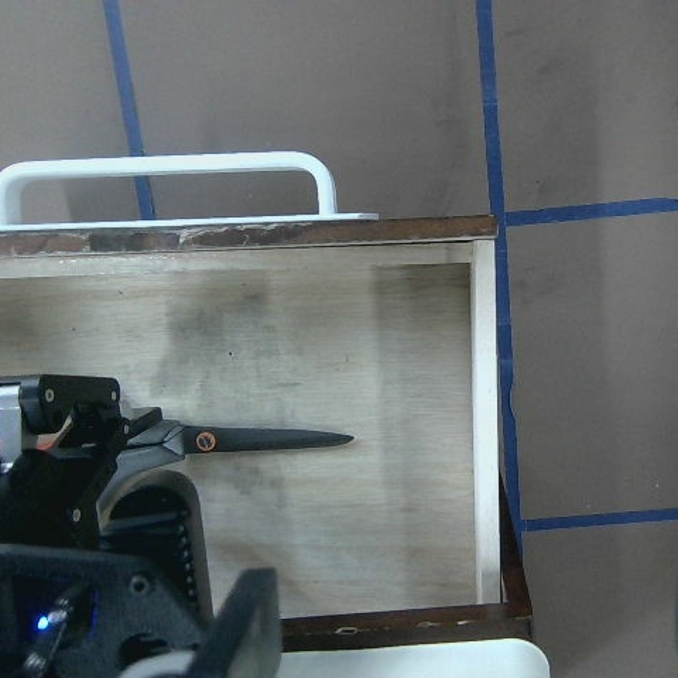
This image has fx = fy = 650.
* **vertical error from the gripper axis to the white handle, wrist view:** 11.8 centimetres up
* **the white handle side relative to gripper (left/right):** left
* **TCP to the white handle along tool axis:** 17.1 centimetres
